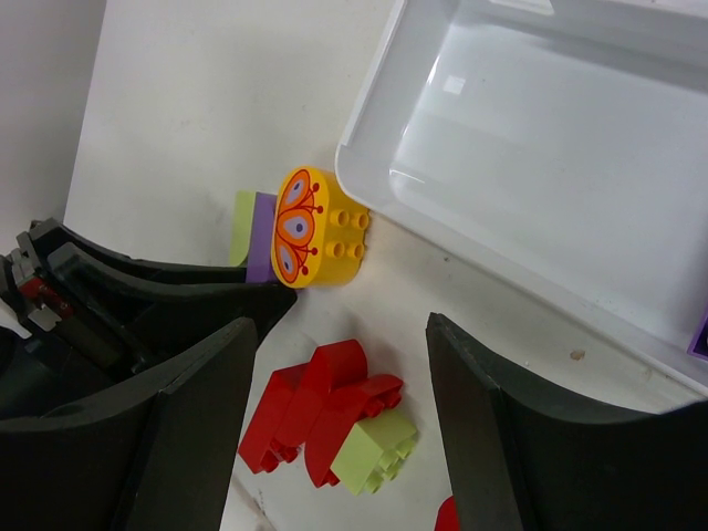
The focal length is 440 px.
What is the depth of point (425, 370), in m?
0.219
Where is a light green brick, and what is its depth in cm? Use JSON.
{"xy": [374, 450], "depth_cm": 20.0}
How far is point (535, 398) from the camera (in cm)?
7.8
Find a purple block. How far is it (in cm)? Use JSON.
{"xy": [259, 268], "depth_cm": 24.7}
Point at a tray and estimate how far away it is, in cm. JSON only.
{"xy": [529, 133], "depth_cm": 18.5}
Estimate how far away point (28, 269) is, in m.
0.165
